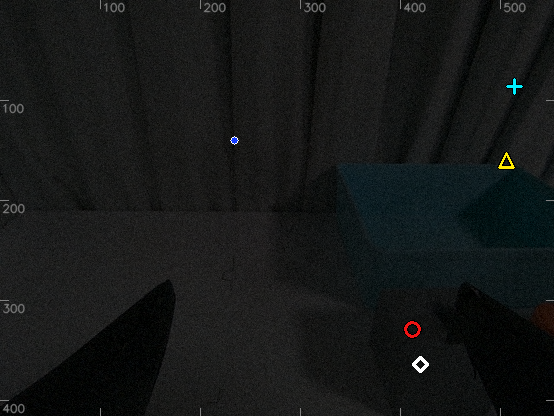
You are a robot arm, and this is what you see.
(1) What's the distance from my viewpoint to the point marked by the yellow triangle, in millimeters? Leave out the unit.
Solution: 587
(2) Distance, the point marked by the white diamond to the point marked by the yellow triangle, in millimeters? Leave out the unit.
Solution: 463
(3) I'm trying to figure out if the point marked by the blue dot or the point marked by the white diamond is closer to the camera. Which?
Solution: point marked by the white diamond
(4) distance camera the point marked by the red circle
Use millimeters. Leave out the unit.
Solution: 311
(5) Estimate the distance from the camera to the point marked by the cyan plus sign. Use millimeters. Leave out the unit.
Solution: 520
